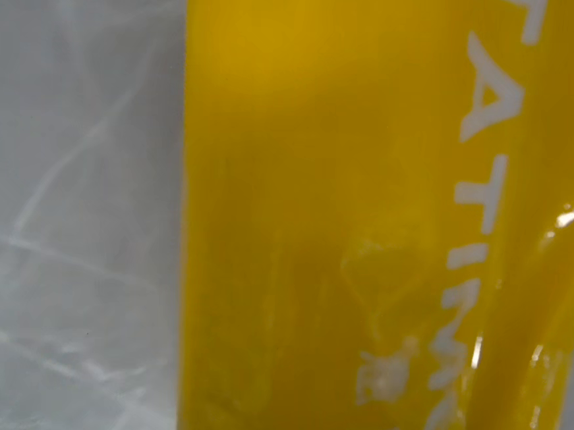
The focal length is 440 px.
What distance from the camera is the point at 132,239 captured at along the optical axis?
0.098 metres

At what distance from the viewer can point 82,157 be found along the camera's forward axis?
0.321 ft

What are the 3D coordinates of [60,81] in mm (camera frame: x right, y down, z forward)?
(-47, -25, 97)

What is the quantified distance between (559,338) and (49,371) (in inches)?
4.53

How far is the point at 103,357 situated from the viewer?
10.1 cm

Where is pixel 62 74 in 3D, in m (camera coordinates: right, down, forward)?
(-0.046, -0.027, 0.097)

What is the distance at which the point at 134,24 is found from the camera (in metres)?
0.095

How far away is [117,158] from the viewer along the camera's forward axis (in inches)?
3.83

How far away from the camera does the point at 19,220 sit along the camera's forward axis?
0.327 ft

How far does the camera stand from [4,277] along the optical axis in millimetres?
101

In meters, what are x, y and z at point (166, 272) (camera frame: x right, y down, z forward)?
(-0.026, 0.012, 0.098)

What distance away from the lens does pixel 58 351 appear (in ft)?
0.333

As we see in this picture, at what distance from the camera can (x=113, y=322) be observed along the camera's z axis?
10.0 centimetres
